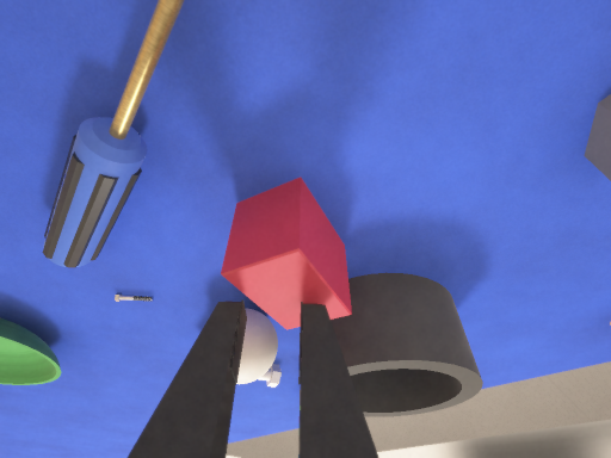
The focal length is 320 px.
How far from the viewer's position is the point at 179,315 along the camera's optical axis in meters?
0.212

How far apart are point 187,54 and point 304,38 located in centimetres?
3.6

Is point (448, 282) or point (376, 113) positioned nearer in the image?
point (376, 113)

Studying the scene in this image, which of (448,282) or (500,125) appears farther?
(448,282)

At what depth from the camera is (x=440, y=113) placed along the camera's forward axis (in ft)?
0.360

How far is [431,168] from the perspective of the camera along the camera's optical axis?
0.126m

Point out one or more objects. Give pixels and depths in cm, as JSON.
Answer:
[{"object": "bolt", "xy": [121, 297], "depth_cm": 19.0}, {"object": "block", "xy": [287, 254], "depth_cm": 10.4}, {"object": "screwdriver", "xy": [105, 160], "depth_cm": 10.0}]

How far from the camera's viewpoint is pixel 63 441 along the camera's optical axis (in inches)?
20.07

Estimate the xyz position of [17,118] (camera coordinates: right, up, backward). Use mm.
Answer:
(-101, 39, -112)

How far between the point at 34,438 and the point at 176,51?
66.4 cm

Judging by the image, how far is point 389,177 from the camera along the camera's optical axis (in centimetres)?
12.9

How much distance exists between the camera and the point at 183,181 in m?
0.131

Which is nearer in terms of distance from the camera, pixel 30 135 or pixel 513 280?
pixel 30 135

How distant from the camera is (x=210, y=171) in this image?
0.127 meters

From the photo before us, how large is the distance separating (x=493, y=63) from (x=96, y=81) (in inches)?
4.92

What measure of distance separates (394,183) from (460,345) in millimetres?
91

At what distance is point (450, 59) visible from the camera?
3.82 inches

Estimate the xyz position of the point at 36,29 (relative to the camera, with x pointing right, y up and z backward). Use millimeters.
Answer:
(-77, 57, -92)
